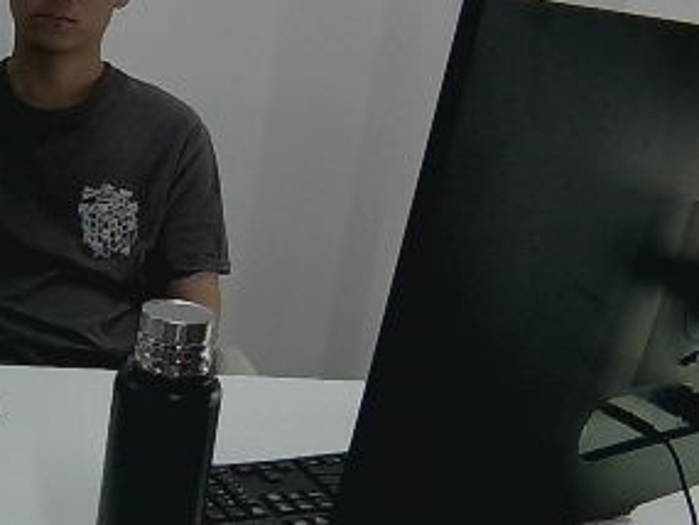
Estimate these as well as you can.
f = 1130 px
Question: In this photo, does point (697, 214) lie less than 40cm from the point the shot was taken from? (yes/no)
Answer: no

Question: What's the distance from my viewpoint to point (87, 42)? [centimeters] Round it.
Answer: 149cm

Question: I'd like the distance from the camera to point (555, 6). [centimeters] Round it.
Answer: 55cm

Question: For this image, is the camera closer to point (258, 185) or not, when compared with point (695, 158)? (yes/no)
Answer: no

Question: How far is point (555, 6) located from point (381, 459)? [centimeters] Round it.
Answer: 24cm

